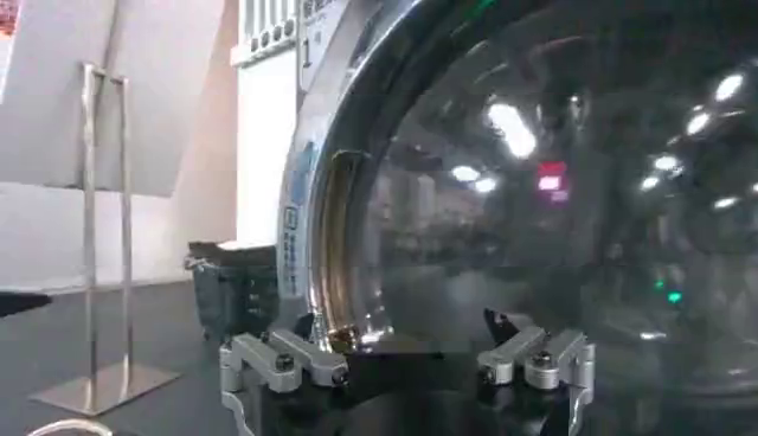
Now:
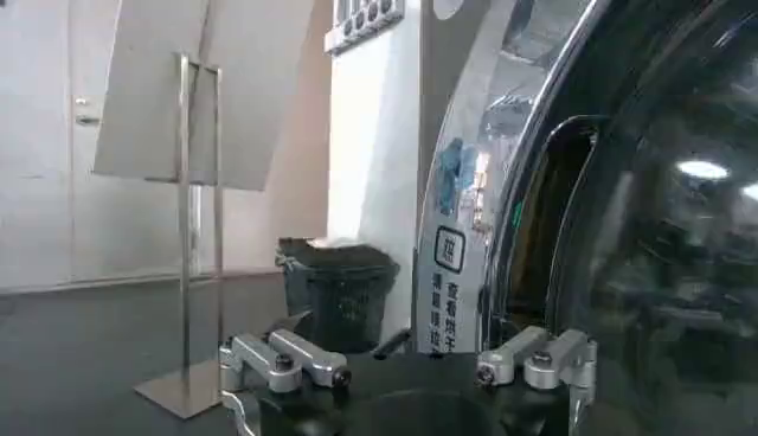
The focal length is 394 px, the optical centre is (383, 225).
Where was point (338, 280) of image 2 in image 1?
[248, 278]
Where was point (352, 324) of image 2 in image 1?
[260, 318]
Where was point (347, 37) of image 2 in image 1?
[253, 53]
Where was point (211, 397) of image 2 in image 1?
[118, 396]
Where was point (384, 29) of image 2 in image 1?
[286, 49]
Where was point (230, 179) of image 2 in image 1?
[138, 187]
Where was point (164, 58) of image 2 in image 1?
[66, 68]
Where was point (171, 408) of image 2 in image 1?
[77, 408]
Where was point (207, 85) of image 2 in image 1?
[113, 95]
